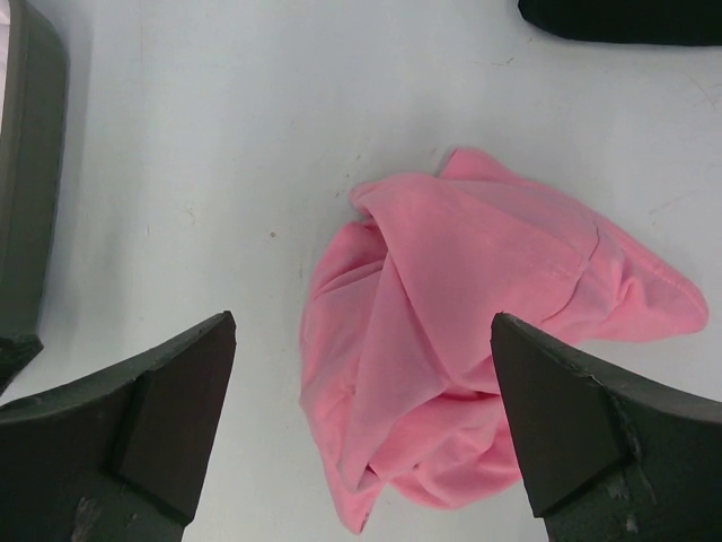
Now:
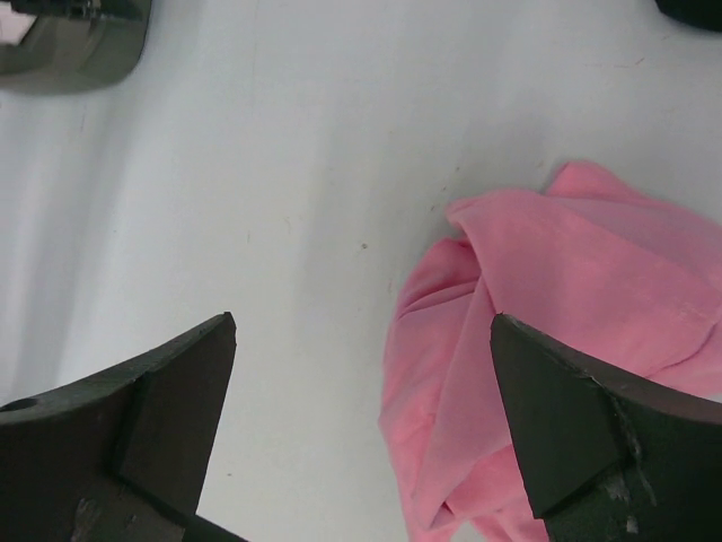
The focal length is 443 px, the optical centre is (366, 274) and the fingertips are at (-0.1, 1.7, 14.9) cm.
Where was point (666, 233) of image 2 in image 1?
[539, 207]
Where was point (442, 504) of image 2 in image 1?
[366, 466]
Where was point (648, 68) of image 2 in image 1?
[517, 66]
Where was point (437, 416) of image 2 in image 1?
[356, 386]
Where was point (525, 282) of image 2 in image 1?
[427, 257]
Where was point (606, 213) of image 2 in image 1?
[491, 193]
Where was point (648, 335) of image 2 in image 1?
[529, 294]
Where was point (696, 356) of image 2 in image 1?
[566, 308]
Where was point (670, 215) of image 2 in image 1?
[542, 193]
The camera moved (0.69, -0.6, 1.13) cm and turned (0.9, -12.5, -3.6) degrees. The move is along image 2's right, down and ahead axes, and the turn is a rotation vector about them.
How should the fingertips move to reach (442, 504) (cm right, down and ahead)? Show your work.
Same point in image 1: (366, 466)
Lens distortion: small
Corrected for the turn = (366, 466) rotated by (-0.9, 12.5, 3.6) degrees = (452, 481)
Parallax in y = 481 - 504 = -23 px
Pixels from centre = 481 - 274 = 207 px
Depth = (focal length · move down - pixels from centre · move ahead) / parallax = (443 · (-0.6) - 207 · 1.13) / (-23) = (-265.8 - 233.91) / (-23) = -499.71 / (-23) = 21.7 cm
Right of the camera ≈ 3.8 cm
Down from the camera ≈ 11.4 cm
From the fingertips = (right, down, depth) - fingertips = (3.8, 11.4, 21.7) - (-0.1, 1.7, 14.9) = (3.9, 9.7, 6.8) cm
If I closed now, would that point be between the fingertips? no
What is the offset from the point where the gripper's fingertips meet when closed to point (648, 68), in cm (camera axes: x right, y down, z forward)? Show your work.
Same point in image 1: (517, 66)
Lens distortion: small
Corrected for the turn = (517, 66) rotated by (-0.9, 12.5, 3.6) degrees = (648, 66)
Parallax in y = 66 - 68 = -2 px, too small to triangulate
Depth ≈ 26.9 cm
Right of the camera ≈ 17.4 cm
Down from the camera ≈ -12.7 cm
From the fingertips = (right, down, depth) - fingertips = (17.4, -12.7, 26.9) - (-0.1, 1.7, 14.9) = (17.5, -14.4, 12.0) cm
If I closed now, would that point be between the fingertips? no
